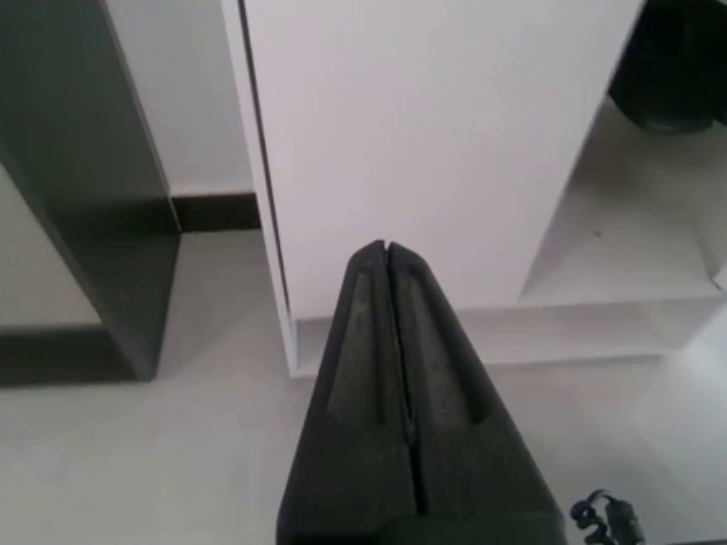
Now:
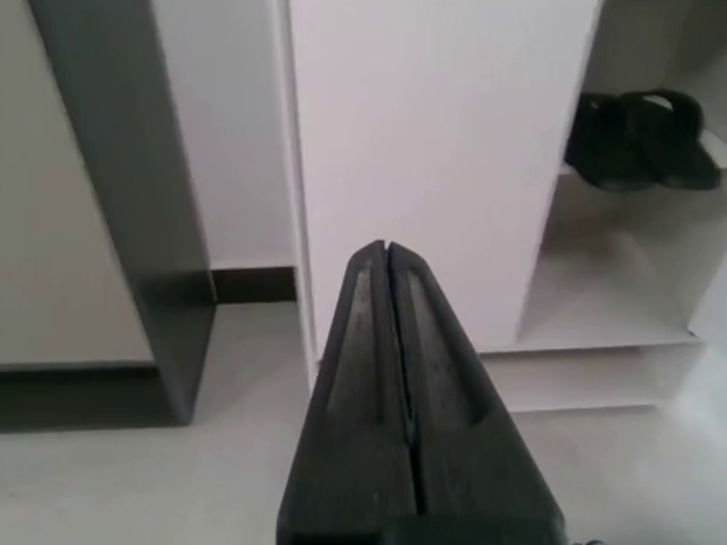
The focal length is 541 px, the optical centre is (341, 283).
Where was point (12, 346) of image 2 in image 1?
out of view
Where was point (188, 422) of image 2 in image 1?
[152, 376]
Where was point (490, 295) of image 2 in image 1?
[495, 251]
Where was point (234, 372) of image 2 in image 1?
[203, 318]
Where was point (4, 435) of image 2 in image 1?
out of view
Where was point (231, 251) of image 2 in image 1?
[194, 177]
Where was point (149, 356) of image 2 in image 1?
[94, 318]
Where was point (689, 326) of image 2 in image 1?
[715, 278]
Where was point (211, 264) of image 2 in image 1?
[171, 190]
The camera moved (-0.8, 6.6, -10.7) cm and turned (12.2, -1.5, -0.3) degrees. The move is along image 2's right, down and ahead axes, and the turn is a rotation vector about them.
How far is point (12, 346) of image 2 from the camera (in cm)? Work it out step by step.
In image 1: out of view, so can't triangulate
Depth by eye ≈ 64.0 cm
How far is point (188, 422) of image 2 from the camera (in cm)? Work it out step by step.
In image 1: (152, 376)
Lens distortion: small
With the camera's turn undone = (152, 376) rotated by (-12.2, 1.5, 0.3) degrees = (156, 499)
Shift in y = 499 - 422 = 77 px
Pixels from centre = 499 - 283 = 216 px
Depth = (focal length · move down - pixels from centre · move ahead) / shift = (541 · 6.6 - 216 · (-10.7)) / 77 = (3570.6 - (-2311.2)) / 77 = 5881.8 / 77 = 76.4 cm
